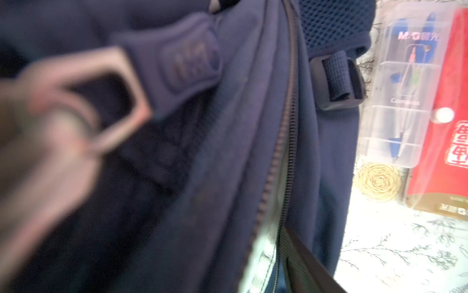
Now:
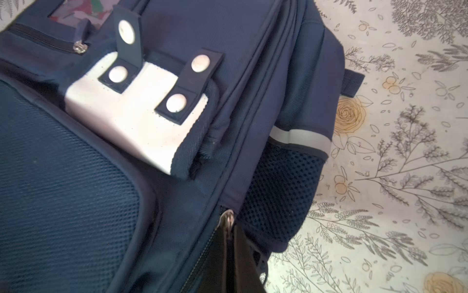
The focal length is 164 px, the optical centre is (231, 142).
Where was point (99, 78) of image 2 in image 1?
out of view
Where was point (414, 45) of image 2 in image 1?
out of view
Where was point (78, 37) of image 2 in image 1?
out of view
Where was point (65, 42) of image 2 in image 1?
out of view
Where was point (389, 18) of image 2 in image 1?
out of view
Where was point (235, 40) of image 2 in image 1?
out of view
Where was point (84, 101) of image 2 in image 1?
out of view
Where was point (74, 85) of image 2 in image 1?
out of view
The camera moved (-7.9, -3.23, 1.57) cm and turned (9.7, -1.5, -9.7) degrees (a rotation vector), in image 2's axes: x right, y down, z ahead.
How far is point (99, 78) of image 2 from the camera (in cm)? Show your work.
In image 1: out of view, so can't triangulate
Estimated depth ≈ 12.9 cm
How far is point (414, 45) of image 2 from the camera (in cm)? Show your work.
In image 1: out of view, so can't triangulate
Estimated depth ≈ 16.5 cm
